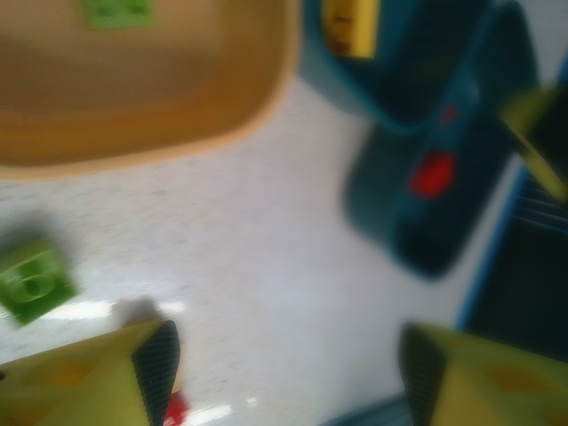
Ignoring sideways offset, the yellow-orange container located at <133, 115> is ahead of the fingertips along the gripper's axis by 12.5 cm.
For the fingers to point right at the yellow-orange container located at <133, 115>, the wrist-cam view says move up.
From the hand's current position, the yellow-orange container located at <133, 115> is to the left.
